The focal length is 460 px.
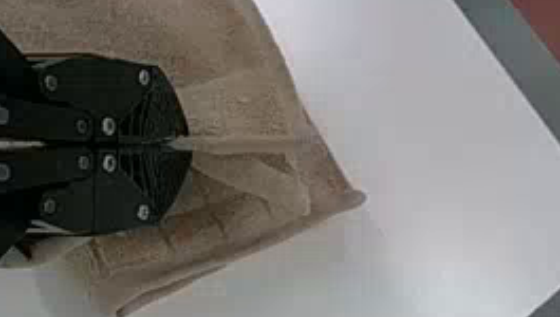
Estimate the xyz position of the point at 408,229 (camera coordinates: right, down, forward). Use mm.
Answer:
(91, 50, 314)

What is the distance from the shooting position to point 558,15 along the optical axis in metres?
2.052

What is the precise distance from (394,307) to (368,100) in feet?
0.519

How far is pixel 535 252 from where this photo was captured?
13.14 inches

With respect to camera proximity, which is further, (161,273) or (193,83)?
(193,83)

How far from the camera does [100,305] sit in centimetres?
24.2

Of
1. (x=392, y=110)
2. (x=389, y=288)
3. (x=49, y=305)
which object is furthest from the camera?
(x=392, y=110)

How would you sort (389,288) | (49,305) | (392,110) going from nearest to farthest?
(49,305), (389,288), (392,110)

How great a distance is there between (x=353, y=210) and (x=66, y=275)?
0.170 meters

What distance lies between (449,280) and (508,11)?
6.614 feet

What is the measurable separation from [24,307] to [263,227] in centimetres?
12.1

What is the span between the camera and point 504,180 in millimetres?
359

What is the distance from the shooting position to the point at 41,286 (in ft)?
0.801

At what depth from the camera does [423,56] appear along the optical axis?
40.1 centimetres

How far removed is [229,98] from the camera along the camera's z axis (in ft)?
0.964

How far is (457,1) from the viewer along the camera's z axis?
1853 millimetres

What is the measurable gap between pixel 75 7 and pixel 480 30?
184.0 centimetres

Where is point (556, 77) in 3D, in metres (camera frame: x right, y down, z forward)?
(1.186, -0.348, 1.811)

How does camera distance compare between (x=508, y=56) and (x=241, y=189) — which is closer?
(x=241, y=189)

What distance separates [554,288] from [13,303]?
344 millimetres

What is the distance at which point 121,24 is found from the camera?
0.997 feet

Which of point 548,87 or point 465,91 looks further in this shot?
point 548,87

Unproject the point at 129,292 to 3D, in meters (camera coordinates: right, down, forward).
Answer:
(-0.073, 0.066, 0.241)
